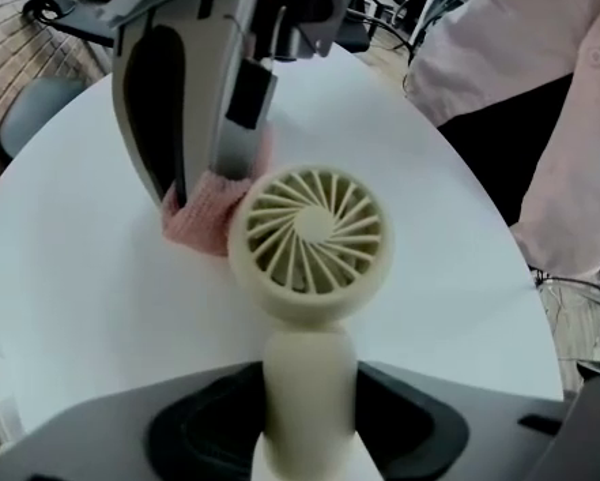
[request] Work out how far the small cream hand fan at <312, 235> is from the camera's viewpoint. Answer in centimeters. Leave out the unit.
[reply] 7.7
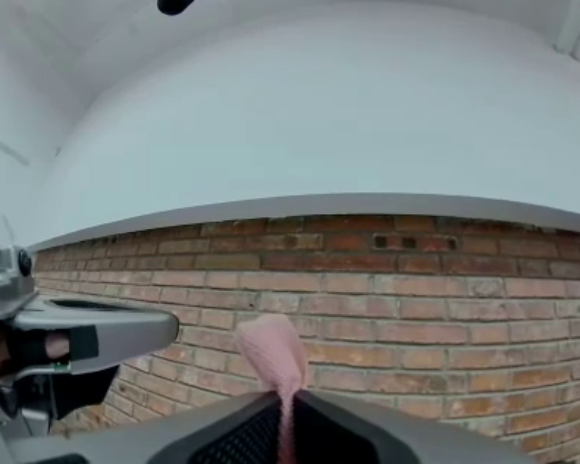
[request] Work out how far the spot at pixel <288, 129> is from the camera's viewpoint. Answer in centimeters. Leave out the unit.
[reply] 62.9
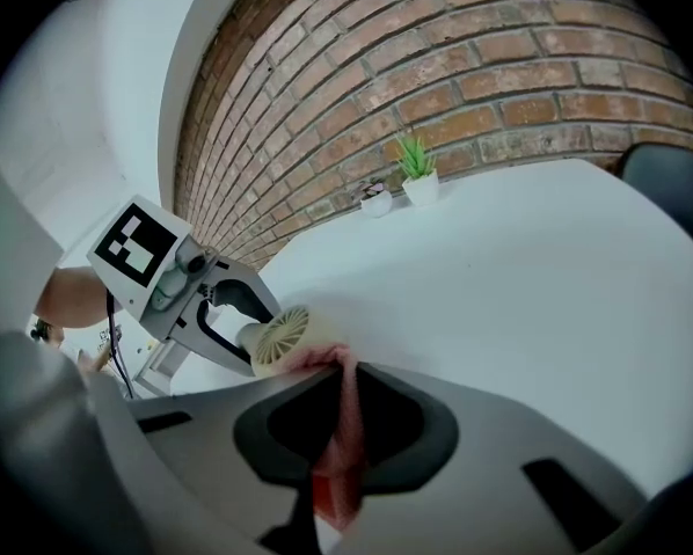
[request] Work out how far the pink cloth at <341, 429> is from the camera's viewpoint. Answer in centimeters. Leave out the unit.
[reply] 9.1
